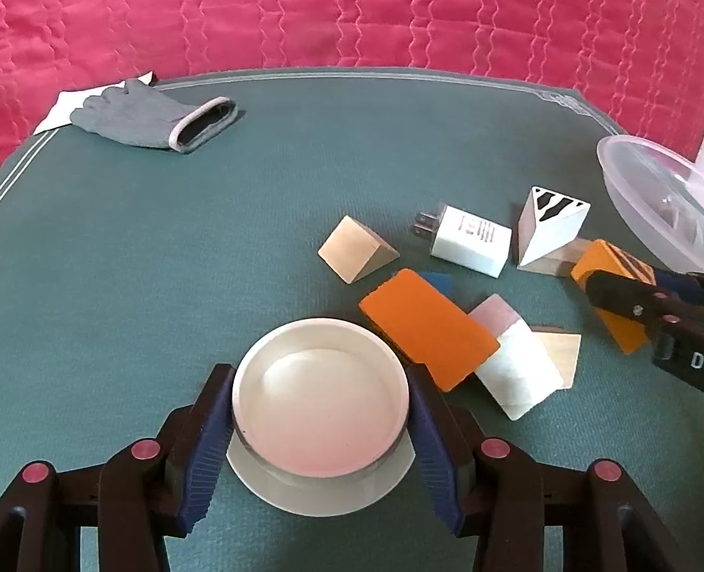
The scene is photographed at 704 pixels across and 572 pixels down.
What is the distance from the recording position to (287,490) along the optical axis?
101 millimetres

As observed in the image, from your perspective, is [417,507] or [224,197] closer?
[417,507]

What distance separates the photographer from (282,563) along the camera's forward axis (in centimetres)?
11.7

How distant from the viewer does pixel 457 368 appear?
0.146 m

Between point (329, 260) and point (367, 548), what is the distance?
147mm

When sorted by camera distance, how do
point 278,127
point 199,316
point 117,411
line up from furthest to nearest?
point 278,127 → point 199,316 → point 117,411

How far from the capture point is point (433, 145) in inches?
12.84

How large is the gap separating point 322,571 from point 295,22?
0.534 metres

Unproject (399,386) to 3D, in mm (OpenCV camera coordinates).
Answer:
(13, 28, 109)

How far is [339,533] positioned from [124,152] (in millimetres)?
336

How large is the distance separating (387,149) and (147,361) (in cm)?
24.3

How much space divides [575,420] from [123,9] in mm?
601

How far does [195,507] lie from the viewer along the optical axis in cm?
6.8

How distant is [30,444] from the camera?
12.8 centimetres

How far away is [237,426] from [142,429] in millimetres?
81

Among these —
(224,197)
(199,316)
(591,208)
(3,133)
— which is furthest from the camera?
(3,133)

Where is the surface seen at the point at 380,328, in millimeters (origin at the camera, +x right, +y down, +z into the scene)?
(12, 18, 167)

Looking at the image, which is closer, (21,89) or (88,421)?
(88,421)

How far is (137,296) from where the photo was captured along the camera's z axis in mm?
194

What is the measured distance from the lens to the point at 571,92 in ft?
1.660

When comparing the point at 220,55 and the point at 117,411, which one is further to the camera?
the point at 220,55

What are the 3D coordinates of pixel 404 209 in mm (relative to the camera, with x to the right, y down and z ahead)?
(36, -51, 260)

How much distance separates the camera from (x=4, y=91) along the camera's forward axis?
358 mm
